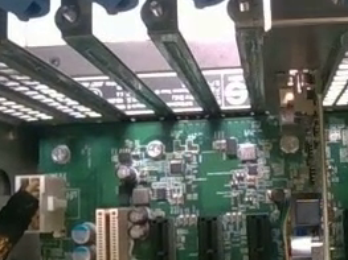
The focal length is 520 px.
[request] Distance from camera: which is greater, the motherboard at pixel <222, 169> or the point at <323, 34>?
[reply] The motherboard at pixel <222, 169>
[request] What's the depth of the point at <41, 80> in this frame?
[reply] 16.6 centimeters
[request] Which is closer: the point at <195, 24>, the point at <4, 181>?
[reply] The point at <195, 24>
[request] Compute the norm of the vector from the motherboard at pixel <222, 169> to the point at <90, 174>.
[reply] 5.8 centimeters
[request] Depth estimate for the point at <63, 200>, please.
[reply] 23.0 centimeters
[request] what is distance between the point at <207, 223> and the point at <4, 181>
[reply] 8.5 centimeters
